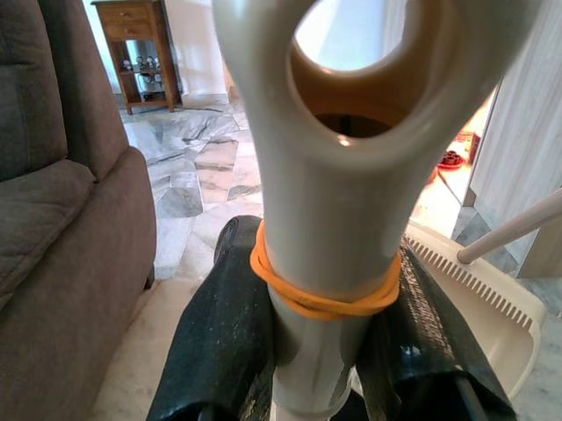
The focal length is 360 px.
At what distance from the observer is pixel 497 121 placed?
3.867ft

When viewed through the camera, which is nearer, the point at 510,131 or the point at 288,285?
the point at 288,285

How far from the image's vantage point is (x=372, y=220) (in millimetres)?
71

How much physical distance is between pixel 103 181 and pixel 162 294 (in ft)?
1.50

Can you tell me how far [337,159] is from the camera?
2.44 inches

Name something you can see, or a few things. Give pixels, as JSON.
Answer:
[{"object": "orange rubber band", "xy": [327, 307]}]

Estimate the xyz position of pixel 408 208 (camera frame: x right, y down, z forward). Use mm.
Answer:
(26, 0, 74)

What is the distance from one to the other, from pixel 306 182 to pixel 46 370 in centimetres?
67.3

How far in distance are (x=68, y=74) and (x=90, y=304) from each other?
479 millimetres

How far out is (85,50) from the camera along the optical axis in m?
0.79

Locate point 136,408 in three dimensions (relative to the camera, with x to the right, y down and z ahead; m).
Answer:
(-0.346, 0.473, 0.837)

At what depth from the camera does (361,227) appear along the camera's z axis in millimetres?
71

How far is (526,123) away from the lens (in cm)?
103.2

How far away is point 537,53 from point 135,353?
1348mm

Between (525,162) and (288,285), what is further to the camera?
(525,162)

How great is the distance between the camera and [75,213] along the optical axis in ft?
2.22

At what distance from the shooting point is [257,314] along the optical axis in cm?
6.5

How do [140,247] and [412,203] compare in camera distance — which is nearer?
[412,203]
